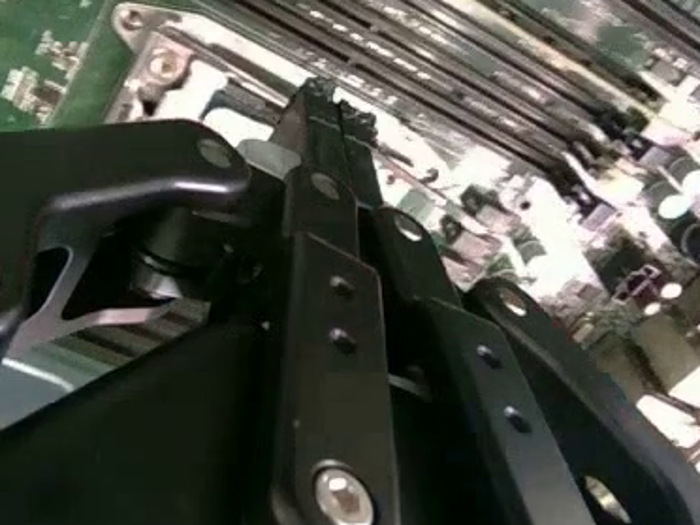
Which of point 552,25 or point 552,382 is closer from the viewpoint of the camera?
point 552,382

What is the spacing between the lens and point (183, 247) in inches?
4.16

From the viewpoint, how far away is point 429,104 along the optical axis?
20.2 centimetres

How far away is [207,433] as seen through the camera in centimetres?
7.3

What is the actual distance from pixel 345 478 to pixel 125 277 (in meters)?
0.052

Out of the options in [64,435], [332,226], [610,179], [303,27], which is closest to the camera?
[64,435]

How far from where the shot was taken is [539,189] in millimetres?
226

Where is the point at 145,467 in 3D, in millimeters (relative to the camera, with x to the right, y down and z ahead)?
(-18, 18, 66)

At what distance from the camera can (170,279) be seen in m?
0.106

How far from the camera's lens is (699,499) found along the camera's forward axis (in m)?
0.097

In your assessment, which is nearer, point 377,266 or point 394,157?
point 377,266

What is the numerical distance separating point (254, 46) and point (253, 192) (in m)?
0.083

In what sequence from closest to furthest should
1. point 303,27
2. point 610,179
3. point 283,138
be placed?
point 283,138
point 303,27
point 610,179

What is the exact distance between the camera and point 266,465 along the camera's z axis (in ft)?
0.218

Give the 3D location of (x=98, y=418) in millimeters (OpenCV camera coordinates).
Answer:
(-23, 14, 68)

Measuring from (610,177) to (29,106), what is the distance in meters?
0.157

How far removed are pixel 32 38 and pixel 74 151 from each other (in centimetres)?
10.6

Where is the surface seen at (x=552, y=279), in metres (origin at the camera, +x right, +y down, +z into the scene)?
(0.063, 0.005, 0.247)

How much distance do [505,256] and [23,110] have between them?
149mm

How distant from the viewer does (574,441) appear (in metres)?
0.105

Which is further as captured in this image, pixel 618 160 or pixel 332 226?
pixel 618 160

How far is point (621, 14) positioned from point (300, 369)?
153 millimetres

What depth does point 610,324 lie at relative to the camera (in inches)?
10.32
